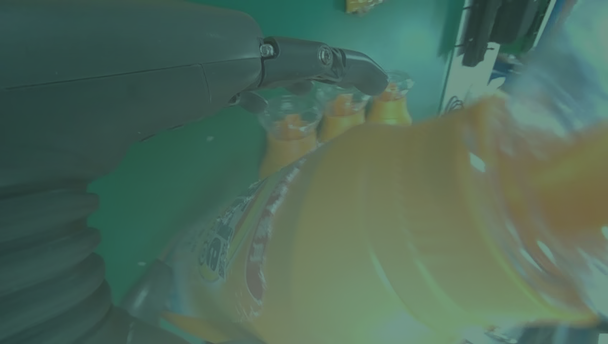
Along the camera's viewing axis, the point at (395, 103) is 40.7 centimeters out.
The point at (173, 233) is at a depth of 26.0 centimeters.
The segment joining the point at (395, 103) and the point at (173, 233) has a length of 30.7 centimeters.
